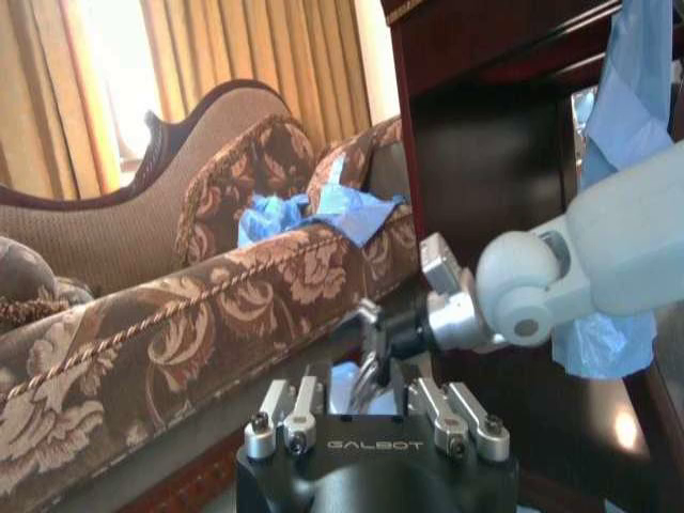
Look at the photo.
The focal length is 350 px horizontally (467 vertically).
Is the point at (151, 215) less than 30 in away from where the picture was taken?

No

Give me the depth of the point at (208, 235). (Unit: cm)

Depth: 134.4 cm.

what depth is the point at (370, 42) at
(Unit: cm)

I'd say 267.9 cm.

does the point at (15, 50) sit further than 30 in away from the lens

Yes

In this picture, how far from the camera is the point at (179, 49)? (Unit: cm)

224.7 cm.

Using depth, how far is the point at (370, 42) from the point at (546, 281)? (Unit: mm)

My estimate is 2666 mm.

